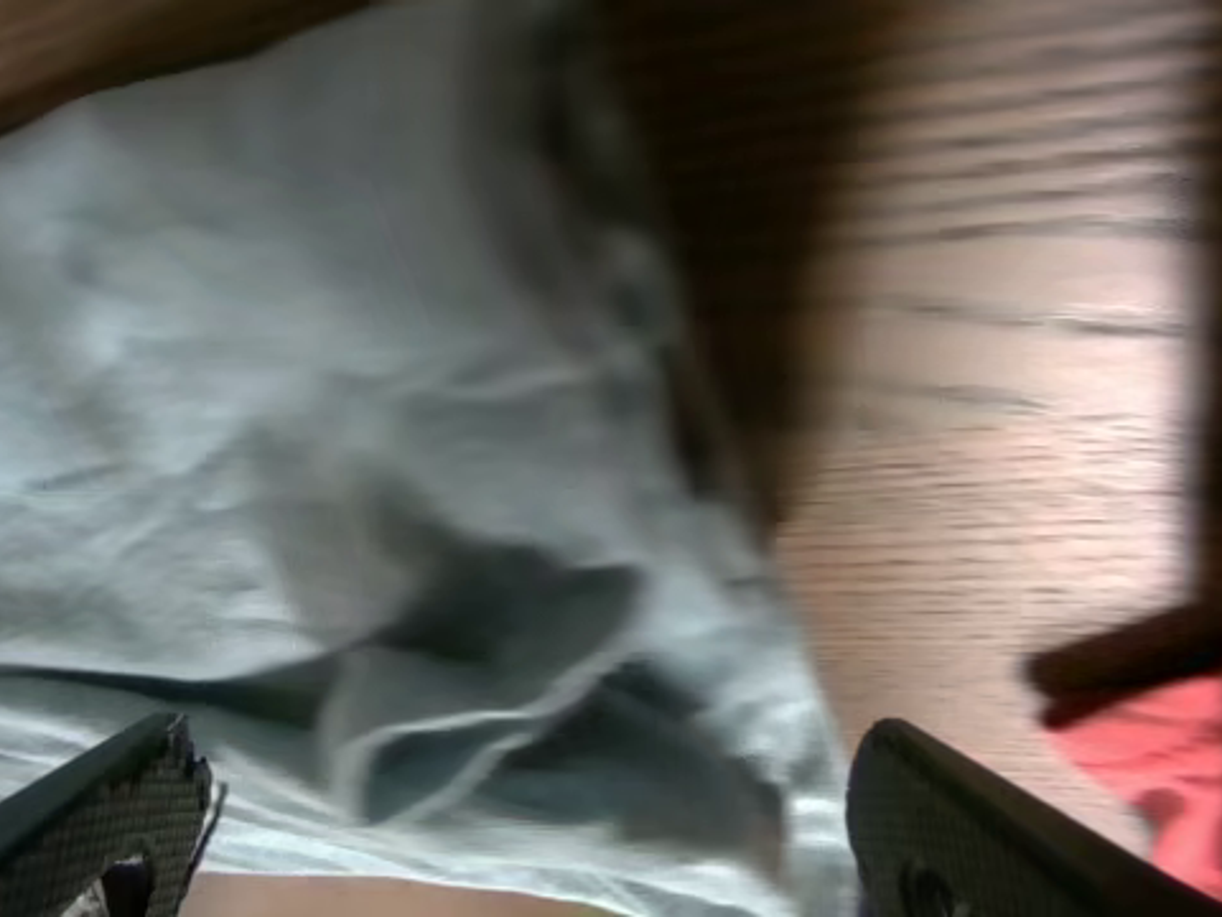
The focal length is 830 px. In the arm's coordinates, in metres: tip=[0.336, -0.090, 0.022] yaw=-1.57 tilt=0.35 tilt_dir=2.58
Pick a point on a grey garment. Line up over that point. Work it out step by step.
Grey garment: at (194, 444)
Where the gripper would land: (567, 555)
Gap right in the image: about -0.055 m
Gap up in the image: about 0.011 m
Image right, in the arm's axes = (cos(yaw), sin(yaw)) = (cos(-1.57), sin(-1.57)) = (0.001, -1.000)
Image up, in the arm's axes = (-sin(yaw), cos(yaw)) = (1.000, 0.001)
Move = gap right * image right + gap up * image up = -0.055 * (0.001, -1.000) + 0.011 * (1.000, 0.001) = (0.011, 0.055) m
Target = tip + move = (0.336, -0.090) + (0.011, 0.055) = (0.347, -0.035) m
Distance to move = sqrt(0.011^2 + 0.055^2) = 0.056 m
Lined up already (within 0.02 m)? 0.056 >= 0.02, so no
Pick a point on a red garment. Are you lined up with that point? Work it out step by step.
Red garment: at (1220, 750)
Where the gripper would land: (567, 555)
Gap right in the image: about 0.086 m
Gap up in the image: about -0.008 m
Image right, in the arm's axes = (cos(yaw), sin(yaw)) = (cos(-1.57), sin(-1.57)) = (0.001, -1.000)
Image up, in the arm's axes = (-sin(yaw), cos(yaw)) = (1.000, 0.001)
Move = gap right * image right + gap up * image up = 0.086 * (0.001, -1.000) + (-0.008) * (1.000, 0.001) = (-0.008, -0.086) m
Target = tip + move = (0.336, -0.090) + (-0.008, -0.086) = (0.328, -0.176) m
Distance to move = sqrt((-0.008)^2 + (-0.086)^2) = 0.086 m
Lined up (within 0.02 m)? 0.086 >= 0.02, so no
